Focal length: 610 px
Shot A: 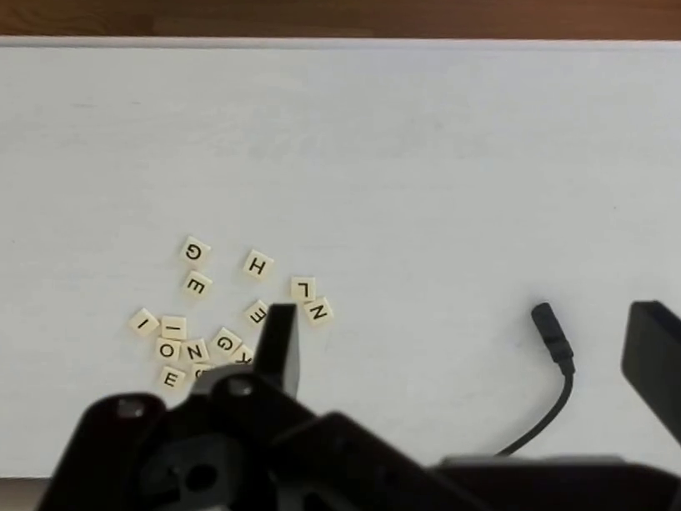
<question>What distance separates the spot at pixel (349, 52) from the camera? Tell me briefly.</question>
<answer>I'd say 41 cm.</answer>
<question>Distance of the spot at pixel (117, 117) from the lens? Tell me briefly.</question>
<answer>Close to 44 cm.</answer>
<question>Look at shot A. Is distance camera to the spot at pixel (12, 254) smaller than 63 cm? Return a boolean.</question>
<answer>true</answer>
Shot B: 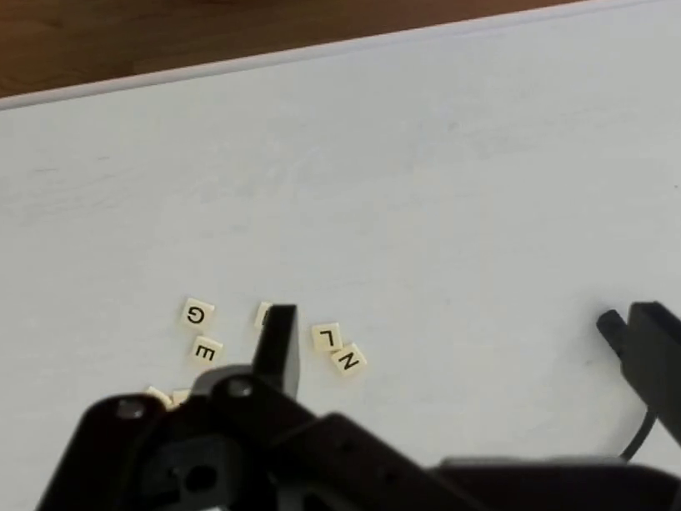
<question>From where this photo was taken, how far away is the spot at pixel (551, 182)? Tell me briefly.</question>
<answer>Depth: 37 cm.</answer>
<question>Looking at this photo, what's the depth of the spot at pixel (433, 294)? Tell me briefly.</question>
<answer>That's 40 cm.</answer>
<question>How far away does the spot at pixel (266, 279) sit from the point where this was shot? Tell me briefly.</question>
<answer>It's 40 cm away.</answer>
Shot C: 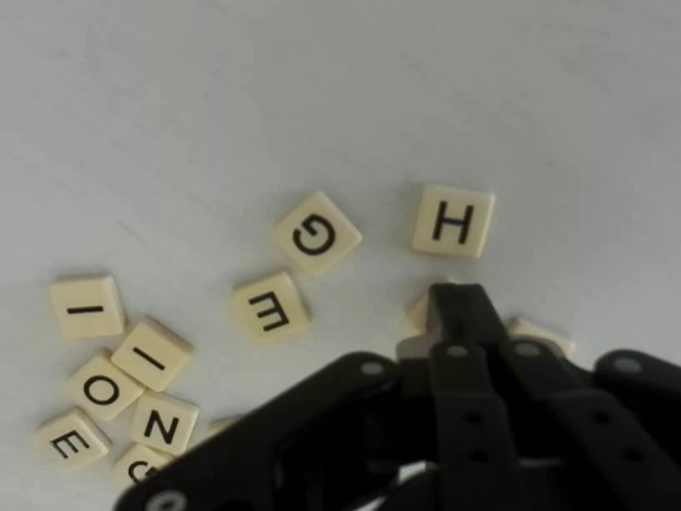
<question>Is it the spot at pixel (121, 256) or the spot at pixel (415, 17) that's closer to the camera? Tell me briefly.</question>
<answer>The spot at pixel (415, 17) is nearer the lens.</answer>
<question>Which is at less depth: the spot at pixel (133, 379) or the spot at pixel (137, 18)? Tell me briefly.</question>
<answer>It's the spot at pixel (137, 18).</answer>
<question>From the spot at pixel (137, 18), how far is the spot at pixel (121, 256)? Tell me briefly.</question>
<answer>Roughly 7 cm.</answer>
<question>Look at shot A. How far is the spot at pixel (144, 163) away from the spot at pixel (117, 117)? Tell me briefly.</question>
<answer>About 4 cm.</answer>
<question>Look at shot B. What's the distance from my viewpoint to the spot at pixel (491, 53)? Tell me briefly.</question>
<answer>The depth is 35 cm.</answer>
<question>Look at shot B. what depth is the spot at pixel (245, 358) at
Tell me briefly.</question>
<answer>It's about 41 cm away.</answer>
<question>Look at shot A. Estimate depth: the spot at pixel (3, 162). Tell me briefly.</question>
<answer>The camera is 45 cm from the spot at pixel (3, 162).</answer>
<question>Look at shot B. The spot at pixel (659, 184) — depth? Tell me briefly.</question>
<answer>Roughly 37 cm.</answer>
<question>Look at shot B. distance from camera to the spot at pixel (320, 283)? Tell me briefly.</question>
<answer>Roughly 40 cm.</answer>
